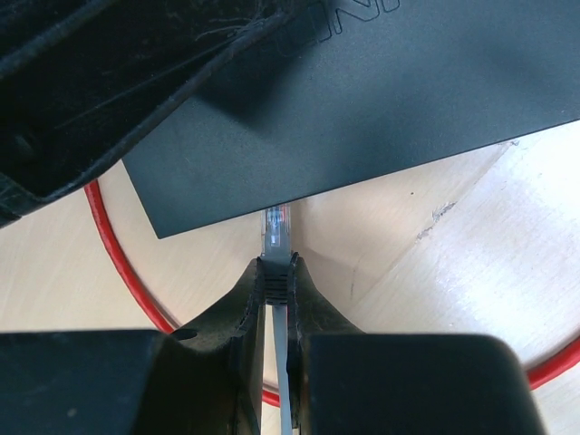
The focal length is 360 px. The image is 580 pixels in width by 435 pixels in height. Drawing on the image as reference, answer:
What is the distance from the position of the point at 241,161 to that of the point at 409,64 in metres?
0.061

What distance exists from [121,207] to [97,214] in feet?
0.042

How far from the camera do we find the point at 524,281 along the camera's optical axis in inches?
5.33

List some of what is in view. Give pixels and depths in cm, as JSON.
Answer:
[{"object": "plug", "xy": [275, 226], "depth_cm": 14.3}, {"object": "switch", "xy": [381, 100], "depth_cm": 10.7}]

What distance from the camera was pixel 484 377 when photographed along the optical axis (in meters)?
0.031

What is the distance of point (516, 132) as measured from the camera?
10.0cm

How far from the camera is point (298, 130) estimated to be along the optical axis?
0.382 feet

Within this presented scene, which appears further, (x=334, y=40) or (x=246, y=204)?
(x=246, y=204)

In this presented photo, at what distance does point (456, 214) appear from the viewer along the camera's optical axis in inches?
5.27

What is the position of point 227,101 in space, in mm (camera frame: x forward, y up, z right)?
(119, 39, -21)

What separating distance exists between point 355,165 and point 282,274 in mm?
44

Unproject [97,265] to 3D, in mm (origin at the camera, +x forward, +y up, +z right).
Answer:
(189, -24, -103)

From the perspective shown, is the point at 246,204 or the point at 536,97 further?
the point at 246,204

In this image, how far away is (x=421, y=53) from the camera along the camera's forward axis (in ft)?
0.327

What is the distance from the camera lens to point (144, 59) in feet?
0.236

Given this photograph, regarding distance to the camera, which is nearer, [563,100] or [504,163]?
[563,100]

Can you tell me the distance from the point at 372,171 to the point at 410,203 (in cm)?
3.1

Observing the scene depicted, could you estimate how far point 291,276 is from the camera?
0.121 metres
